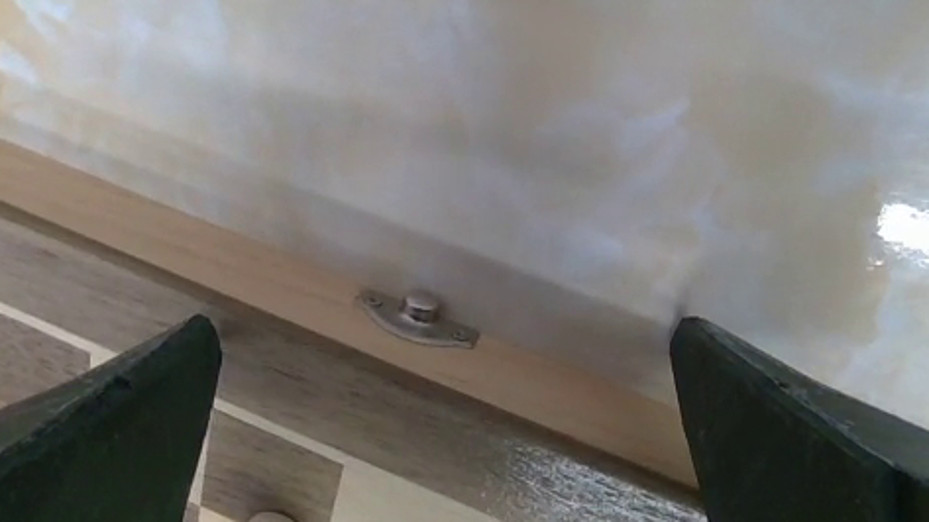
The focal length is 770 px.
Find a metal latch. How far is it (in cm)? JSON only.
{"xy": [411, 316], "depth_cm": 15.8}
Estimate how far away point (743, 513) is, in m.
0.114
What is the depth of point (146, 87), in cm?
16.5
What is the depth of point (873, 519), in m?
0.079
